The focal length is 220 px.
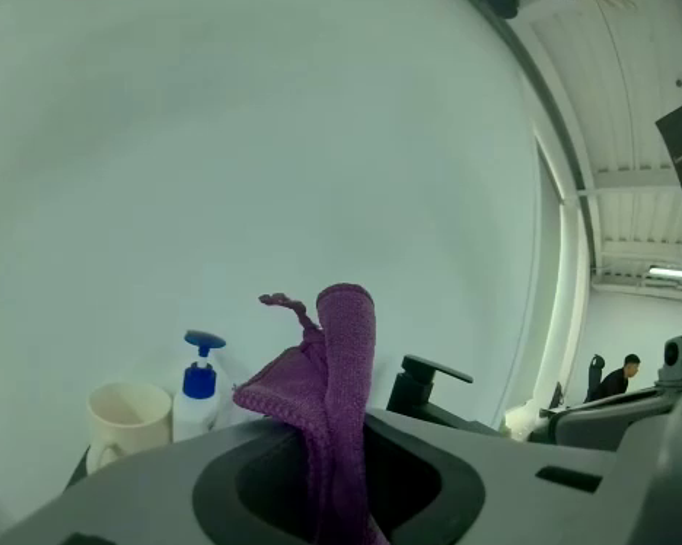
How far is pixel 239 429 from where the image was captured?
0.222ft

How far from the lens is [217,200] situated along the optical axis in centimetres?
21.9

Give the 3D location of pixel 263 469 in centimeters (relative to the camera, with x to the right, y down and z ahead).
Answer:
(-2.5, 6.5, 5.3)

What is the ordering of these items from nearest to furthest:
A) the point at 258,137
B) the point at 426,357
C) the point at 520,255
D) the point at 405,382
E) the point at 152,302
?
the point at 152,302, the point at 258,137, the point at 405,382, the point at 426,357, the point at 520,255

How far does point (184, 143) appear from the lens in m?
0.20

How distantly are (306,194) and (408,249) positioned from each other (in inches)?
7.31

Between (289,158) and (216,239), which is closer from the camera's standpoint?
(216,239)

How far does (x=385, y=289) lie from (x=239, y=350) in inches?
8.78

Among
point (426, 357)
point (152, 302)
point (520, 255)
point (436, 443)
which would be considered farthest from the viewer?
point (520, 255)

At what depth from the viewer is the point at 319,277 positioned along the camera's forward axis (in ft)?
0.92

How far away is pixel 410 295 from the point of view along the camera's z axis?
359 millimetres

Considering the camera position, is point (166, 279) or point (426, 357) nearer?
point (166, 279)

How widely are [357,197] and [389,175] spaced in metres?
0.08

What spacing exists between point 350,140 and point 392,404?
0.39 meters

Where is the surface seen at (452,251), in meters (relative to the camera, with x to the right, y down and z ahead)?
(0.220, -0.045, 0.417)

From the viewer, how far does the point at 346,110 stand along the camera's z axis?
300 mm

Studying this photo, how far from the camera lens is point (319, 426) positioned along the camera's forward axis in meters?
0.07

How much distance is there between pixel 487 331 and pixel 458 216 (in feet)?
1.01

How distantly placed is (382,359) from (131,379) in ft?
1.13

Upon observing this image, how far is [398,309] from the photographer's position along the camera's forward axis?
34.8 cm

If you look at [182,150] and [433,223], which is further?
[433,223]

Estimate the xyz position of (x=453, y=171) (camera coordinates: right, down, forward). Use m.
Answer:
(0.237, -0.215, 0.426)

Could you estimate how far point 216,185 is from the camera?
0.22m
